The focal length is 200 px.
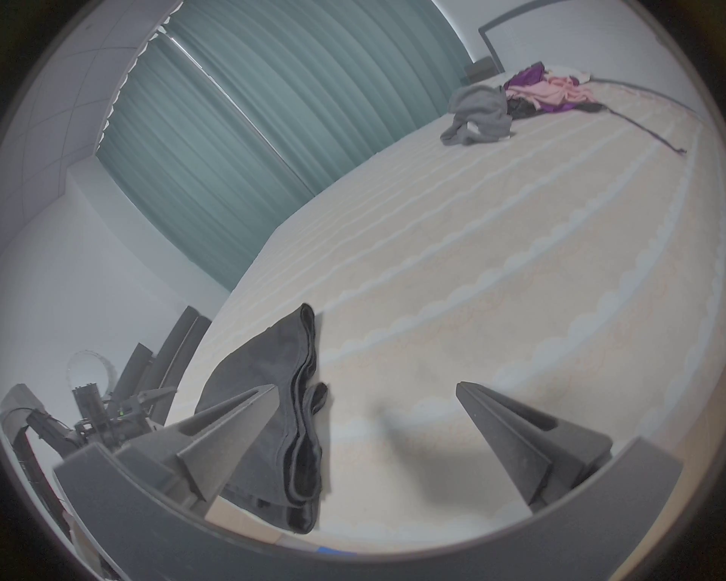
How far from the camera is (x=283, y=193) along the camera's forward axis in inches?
58.76

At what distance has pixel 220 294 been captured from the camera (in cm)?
207.4

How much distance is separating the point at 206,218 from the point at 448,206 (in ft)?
7.352

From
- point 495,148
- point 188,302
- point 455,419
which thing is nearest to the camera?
point 455,419

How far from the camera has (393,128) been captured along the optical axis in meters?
1.190

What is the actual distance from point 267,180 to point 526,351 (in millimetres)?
1867

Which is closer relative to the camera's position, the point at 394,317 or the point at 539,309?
the point at 539,309

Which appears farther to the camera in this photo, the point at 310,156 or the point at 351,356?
the point at 310,156

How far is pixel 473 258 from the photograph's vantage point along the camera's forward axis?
0.550ft

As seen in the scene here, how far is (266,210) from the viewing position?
1590 millimetres

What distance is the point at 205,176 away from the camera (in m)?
1.307

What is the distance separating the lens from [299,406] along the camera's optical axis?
0.155m

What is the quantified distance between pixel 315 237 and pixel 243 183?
149.8cm

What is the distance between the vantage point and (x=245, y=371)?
0.742 feet

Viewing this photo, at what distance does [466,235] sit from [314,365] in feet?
0.698

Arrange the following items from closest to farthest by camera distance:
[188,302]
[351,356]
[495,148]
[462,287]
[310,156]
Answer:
1. [462,287]
2. [351,356]
3. [495,148]
4. [310,156]
5. [188,302]

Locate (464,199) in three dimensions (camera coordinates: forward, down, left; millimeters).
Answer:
(234, -125, -138)

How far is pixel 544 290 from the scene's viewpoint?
0.109 m

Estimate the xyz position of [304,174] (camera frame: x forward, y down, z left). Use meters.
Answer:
(1.404, -0.938, 0.470)

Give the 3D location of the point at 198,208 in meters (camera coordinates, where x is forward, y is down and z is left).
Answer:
(1.495, -0.816, 1.627)

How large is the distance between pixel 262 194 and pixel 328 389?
5.974 ft

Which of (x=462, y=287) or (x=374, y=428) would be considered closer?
(x=374, y=428)

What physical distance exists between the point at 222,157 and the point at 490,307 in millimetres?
2034
